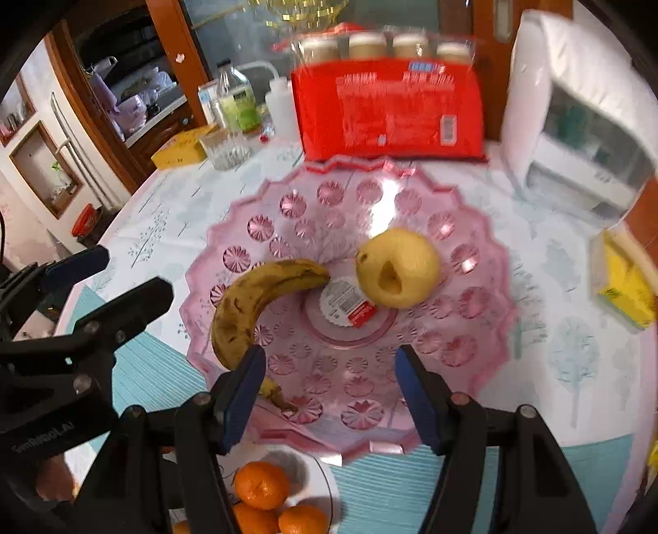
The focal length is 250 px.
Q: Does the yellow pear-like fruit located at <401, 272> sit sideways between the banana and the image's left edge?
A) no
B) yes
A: A)
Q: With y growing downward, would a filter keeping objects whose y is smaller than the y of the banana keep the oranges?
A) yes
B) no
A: B)
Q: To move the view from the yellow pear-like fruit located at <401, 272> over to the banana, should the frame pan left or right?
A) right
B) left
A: B)
